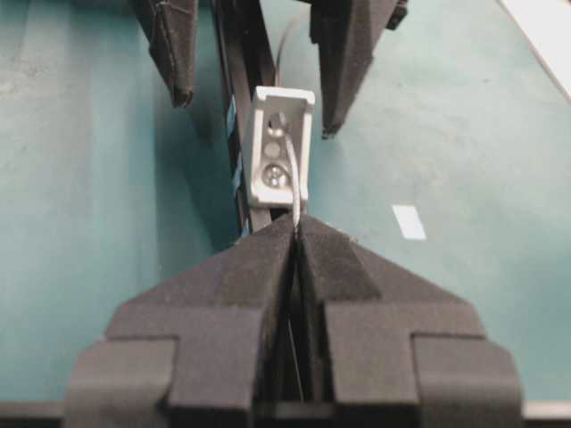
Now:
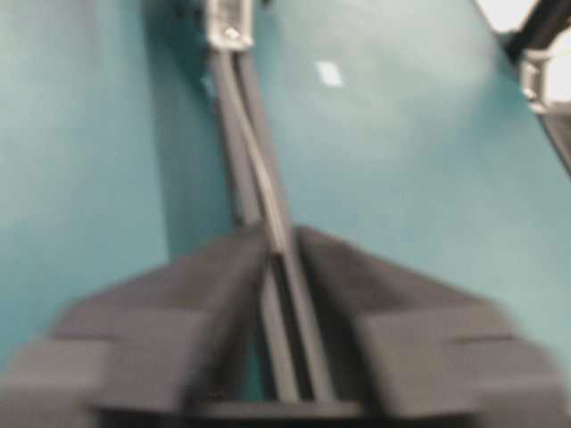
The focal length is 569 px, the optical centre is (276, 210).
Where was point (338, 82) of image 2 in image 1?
[421, 234]
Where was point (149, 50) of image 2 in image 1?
[164, 189]
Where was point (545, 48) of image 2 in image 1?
out of view
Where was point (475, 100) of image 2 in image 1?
out of view
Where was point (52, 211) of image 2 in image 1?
out of view
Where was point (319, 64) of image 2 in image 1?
[396, 210]
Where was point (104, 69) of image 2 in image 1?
[99, 217]
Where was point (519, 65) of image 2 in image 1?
out of view
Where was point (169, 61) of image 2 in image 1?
[191, 205]
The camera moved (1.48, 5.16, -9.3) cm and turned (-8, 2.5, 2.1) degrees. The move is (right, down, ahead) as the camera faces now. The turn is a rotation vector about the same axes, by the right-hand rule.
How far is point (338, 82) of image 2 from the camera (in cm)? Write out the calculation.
Same point in image 1: (421, 234)
Lens distortion: small
Corrected for the turn = (421, 234) rotated by (8, -2.5, -2.1) degrees = (395, 150)
Disparity in y = 150 − 82 = 68 px
Pixels from centre = 150 − 210 = -60 px
Depth = (focal length × move down − pixels from centre × move ahead) ÷ disparity = (569 × 5.16 − (-60) × (-9.3)) ÷ 68 = (2936.04 − 558) ÷ 68 = 2378.04 ÷ 68 = 35.0 cm
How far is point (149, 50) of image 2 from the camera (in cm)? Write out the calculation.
Same point in image 1: (164, 189)
Lens distortion: small
Corrected for the turn = (164, 189) rotated by (8, -2.5, -2.1) degrees = (134, 113)
Disparity in y = 113 − 50 = 63 px
Pixels from centre = 113 − 210 = -97 px
Depth = (focal length × move down − pixels from centre × move ahead) ÷ disparity = (569 × 5.16 − (-97) × (-9.3)) ÷ 63 = (2936.04 − 902.1) ÷ 63 = 2033.94 ÷ 63 = 32.3 cm
